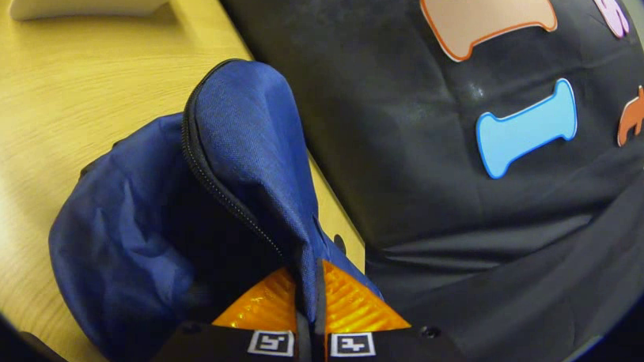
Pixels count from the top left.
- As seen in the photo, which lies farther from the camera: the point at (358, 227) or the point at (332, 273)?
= point at (358, 227)
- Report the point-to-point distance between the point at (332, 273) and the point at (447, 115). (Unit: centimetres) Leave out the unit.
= 40.8
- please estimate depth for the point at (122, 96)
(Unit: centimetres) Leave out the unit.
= 15.3
